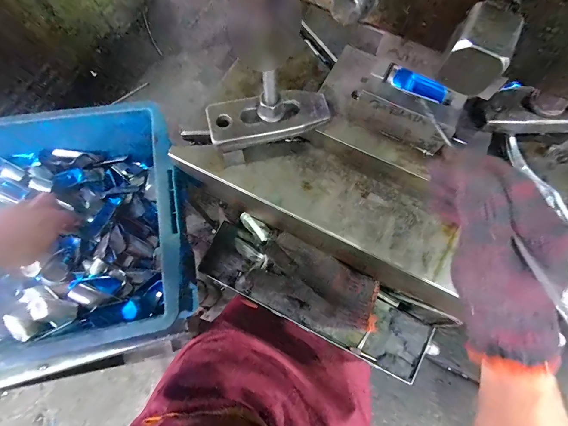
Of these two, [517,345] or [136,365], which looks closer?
[517,345]

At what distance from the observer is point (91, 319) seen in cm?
41.5

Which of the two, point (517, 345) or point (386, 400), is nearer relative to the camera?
point (517, 345)

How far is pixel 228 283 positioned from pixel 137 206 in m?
0.23

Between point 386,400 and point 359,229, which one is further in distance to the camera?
point 386,400

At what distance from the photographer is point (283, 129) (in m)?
0.36

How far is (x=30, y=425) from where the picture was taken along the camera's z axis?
985 mm

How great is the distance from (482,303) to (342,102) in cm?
30.1

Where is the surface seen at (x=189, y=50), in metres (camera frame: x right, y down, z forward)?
(-0.575, -0.991, 1.721)

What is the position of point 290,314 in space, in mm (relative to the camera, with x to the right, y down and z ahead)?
(11, 172, 478)

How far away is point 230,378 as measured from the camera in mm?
485

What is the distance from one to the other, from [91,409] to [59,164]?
97.3 cm

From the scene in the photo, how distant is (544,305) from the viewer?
0.625ft

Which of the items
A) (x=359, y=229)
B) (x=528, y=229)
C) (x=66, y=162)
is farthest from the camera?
(x=66, y=162)

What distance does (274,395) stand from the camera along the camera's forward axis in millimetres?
470

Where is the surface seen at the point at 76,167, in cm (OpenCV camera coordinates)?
(-38.2, -8.4, 52.2)

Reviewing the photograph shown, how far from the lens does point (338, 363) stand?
56.7cm

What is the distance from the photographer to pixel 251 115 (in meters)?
0.37

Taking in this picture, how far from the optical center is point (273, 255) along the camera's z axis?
18.53 inches

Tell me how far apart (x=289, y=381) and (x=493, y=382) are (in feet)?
1.23

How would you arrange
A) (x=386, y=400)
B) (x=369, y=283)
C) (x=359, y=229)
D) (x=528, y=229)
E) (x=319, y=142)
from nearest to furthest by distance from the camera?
(x=528, y=229)
(x=359, y=229)
(x=319, y=142)
(x=369, y=283)
(x=386, y=400)

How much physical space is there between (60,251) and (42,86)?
5.089 ft

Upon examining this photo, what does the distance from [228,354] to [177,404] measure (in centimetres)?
11.1
